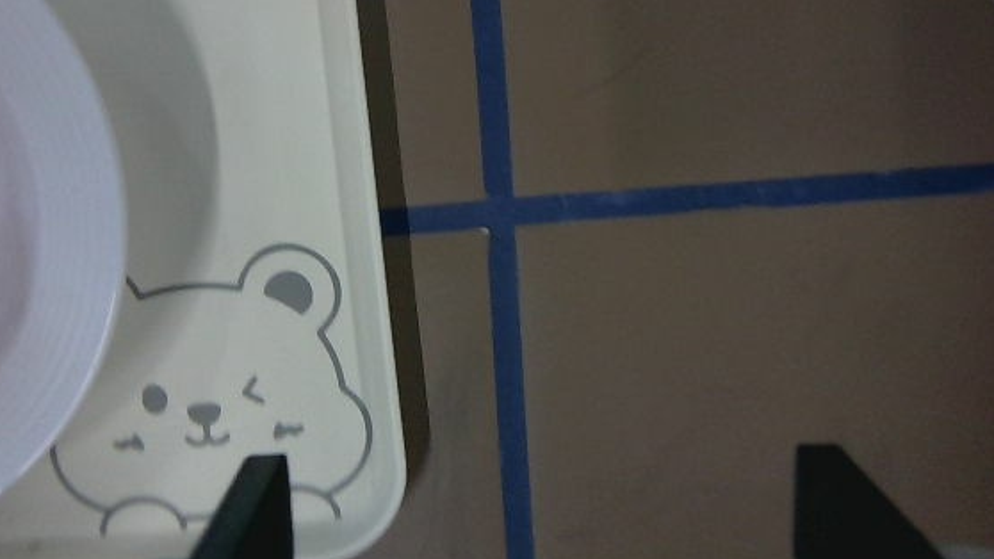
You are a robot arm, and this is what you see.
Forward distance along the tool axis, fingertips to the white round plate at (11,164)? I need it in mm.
137 millimeters from the fingertips.

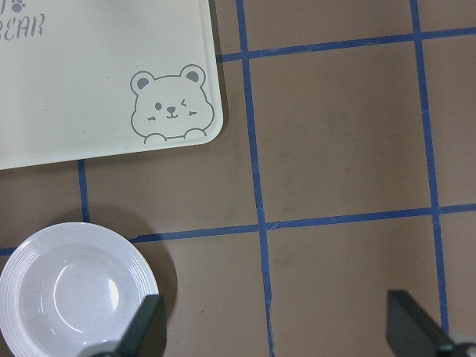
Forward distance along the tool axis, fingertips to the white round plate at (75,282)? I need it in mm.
333 millimeters from the fingertips.

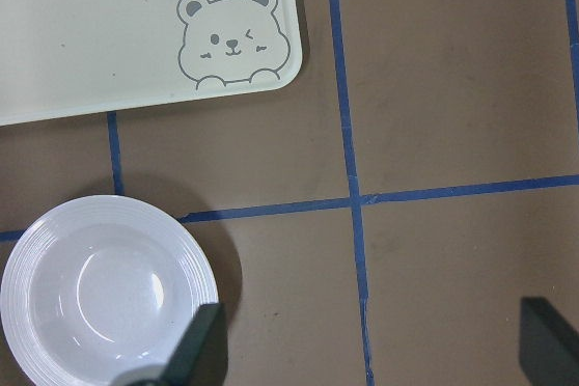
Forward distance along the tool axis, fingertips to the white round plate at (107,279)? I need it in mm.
330 millimeters from the fingertips.

